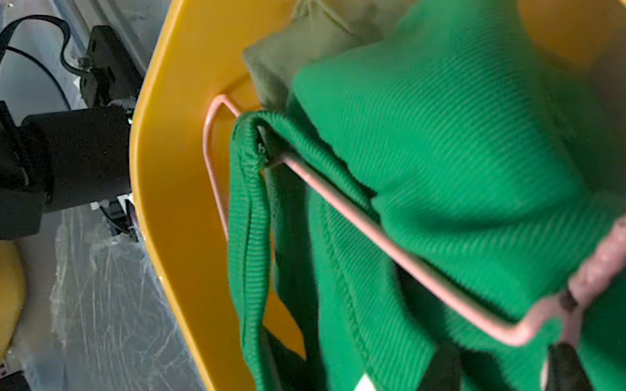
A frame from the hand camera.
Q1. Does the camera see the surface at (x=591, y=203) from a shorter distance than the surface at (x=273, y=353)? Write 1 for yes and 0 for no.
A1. 1

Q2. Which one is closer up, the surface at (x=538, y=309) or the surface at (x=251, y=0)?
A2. surface at (x=538, y=309)

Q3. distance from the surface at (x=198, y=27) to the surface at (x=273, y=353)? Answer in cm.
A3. 13

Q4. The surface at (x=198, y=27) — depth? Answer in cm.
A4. 25

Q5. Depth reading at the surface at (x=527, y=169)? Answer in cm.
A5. 11

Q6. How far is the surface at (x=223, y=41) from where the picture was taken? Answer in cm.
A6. 26

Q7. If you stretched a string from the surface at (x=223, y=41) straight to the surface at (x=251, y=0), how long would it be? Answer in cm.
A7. 3

